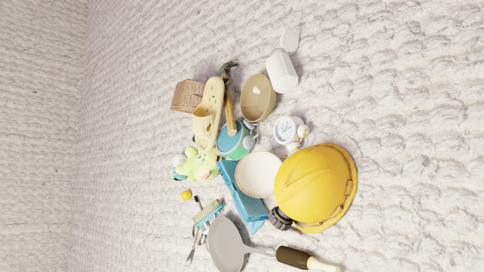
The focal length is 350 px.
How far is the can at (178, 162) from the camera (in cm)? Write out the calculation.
Opposite edges: (179, 154), (180, 180)
True size across the line of sight ≈ 10.6 cm
Size in pixels = √((180 - 179)² + (180 - 154)²) = 26 px
Depth = focal length × true size / size in pixels = 350 × 10.6 / 26 = 142.7 cm
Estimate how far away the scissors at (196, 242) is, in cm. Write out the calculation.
Opposite edges: (197, 226), (190, 264)
True size across the line of sight ≈ 14.4 cm
Size in pixels = √((197 - 190)² + (264 - 226)²) = 39 px
Depth = focal length × true size / size in pixels = 350 × 14.4 / 39 = 129.2 cm
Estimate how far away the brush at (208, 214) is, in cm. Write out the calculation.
Opposite edges: (216, 199), (198, 229)
True size across the line of sight ≈ 12.2 cm
Size in pixels = √((216 - 198)² + (229 - 199)²) = 35 px
Depth = focal length × true size / size in pixels = 350 × 12.2 / 35 = 122.0 cm
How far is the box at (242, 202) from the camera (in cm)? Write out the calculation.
Opposite edges: (221, 159), (256, 230)
True size across the line of sight ≈ 25.4 cm
Size in pixels = √((256 - 221)² + (230 - 159)²) = 79 px
Depth = focal length × true size / size in pixels = 350 × 25.4 / 79 = 112.5 cm
